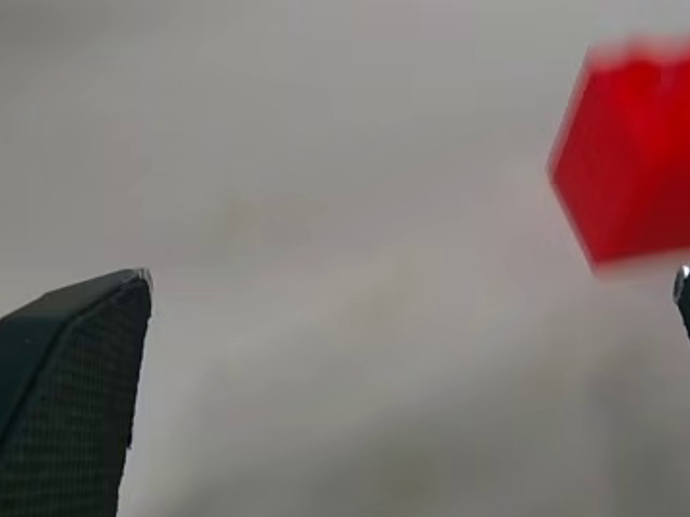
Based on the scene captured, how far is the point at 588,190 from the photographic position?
168 millimetres

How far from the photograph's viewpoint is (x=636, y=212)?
0.153m

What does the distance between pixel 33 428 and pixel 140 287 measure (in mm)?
32

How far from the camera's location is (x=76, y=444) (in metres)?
0.075

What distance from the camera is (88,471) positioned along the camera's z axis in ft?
0.255

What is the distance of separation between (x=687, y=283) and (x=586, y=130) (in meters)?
0.071

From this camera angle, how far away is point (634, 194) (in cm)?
15.0

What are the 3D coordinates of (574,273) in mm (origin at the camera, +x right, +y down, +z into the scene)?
(50, 3, 168)

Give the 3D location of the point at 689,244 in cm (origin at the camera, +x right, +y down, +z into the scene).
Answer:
(7.5, -0.3, 16.8)

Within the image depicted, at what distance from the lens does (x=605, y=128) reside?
15.7cm

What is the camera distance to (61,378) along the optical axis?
72mm

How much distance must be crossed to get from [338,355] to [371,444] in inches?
0.85

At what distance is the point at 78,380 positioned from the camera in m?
0.076

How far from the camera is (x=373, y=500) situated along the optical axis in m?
0.118

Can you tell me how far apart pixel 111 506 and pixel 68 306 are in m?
0.023

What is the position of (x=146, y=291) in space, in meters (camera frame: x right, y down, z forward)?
(-0.025, 0.004, 0.100)
